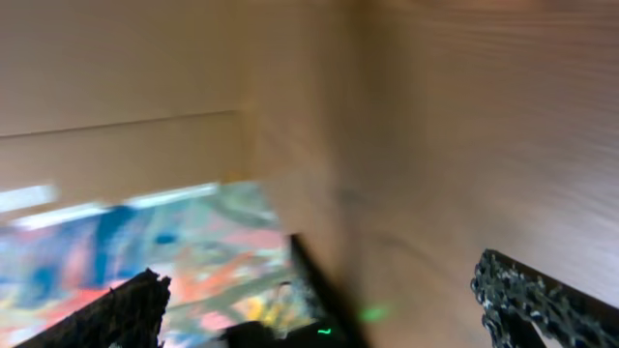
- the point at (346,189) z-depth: 15 inches.
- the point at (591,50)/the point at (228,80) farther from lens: The point at (228,80).
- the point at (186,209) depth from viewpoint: 36 inches.
